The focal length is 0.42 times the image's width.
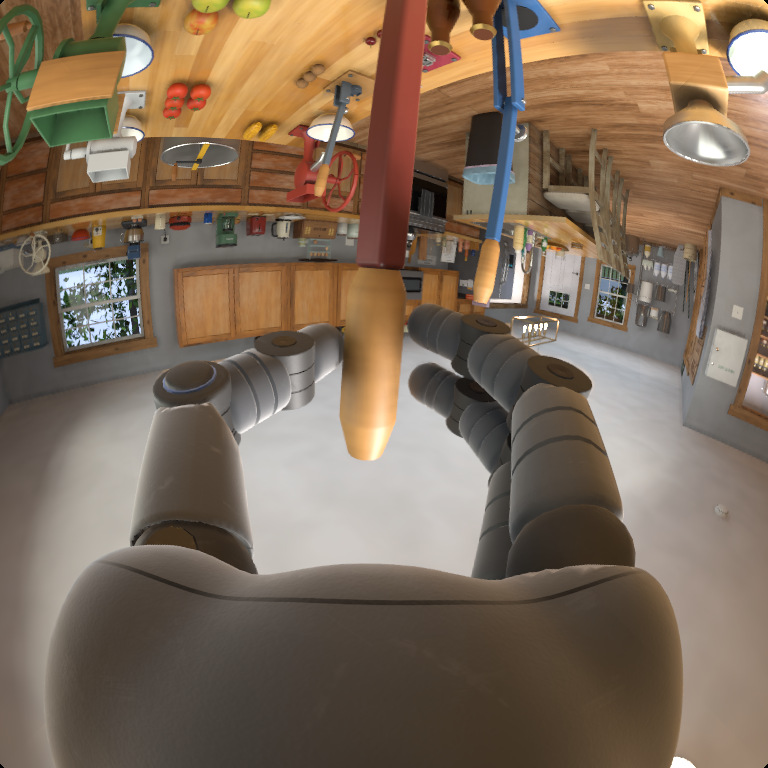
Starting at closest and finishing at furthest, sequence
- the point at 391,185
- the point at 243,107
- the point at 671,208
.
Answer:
the point at 391,185
the point at 243,107
the point at 671,208

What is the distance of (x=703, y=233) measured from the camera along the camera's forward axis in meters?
2.868

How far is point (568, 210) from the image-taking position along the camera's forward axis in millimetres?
2526

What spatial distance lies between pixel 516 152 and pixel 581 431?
300.1 centimetres

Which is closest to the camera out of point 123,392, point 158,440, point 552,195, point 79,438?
point 158,440

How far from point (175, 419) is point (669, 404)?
14.734 ft

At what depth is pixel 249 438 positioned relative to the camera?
6.294 ft

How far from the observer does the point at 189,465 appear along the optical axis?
0.061m

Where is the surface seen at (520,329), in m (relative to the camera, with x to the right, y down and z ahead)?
(2.921, -1.166, 6.493)

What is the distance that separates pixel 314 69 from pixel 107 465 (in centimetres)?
214.2

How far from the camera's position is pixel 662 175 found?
190.4 cm

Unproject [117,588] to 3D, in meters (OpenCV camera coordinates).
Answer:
(-0.034, 0.026, 0.025)

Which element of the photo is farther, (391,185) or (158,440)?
(391,185)

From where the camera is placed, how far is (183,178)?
198.1 centimetres

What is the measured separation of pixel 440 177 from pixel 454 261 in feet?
5.582

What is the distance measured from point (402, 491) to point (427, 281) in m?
3.742

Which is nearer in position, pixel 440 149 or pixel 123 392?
pixel 123 392

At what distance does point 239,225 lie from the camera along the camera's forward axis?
3023 millimetres

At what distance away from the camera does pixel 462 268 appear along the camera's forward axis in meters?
5.020

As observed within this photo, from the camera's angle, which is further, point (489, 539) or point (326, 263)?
point (326, 263)

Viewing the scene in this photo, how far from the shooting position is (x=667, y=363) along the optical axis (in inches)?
200.26

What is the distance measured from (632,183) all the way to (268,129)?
3.828 meters

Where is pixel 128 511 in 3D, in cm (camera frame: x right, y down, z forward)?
(-123.2, 61.5, 114.6)
